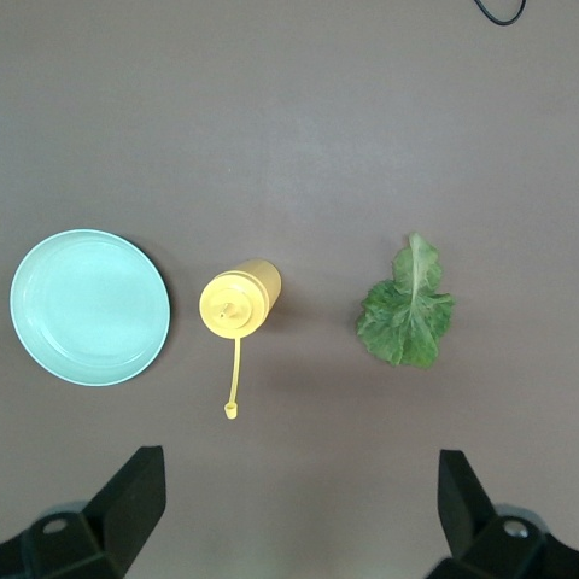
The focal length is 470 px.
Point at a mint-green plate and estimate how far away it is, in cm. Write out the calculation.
Position in the image: (88, 296)
Opposite edges: (11, 307), (169, 307)
Apparent size = 169 − 11 = 158 px
True size ≈ 19.6 cm
Distance from the camera = focal length × true size / apparent size = 470 × 19.6 / 158 = 58.3 cm
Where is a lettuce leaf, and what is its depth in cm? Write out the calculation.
Position in the image: (404, 319)
Opposite edges: (379, 357), (442, 270)
Apparent size = √((442 − 379)² + (357 − 270)²) = 107 px
True size ≈ 13.7 cm
Distance from the camera = focal length × true size / apparent size = 470 × 13.7 / 107 = 60.2 cm
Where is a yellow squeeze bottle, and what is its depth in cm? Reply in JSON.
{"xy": [239, 298], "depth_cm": 42.7}
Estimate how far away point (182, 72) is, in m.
0.559
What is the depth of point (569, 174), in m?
0.575
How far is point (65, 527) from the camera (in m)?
0.106
